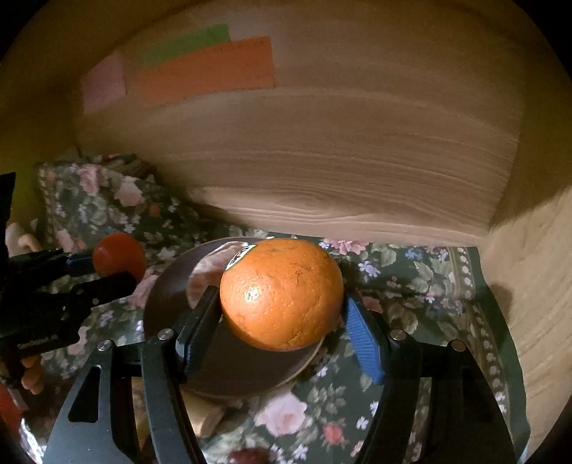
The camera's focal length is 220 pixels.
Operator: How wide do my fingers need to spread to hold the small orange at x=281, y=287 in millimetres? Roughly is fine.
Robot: 60 millimetres
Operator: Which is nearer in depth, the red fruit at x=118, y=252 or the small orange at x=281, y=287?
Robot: The small orange
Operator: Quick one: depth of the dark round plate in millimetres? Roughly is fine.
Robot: 166 millimetres
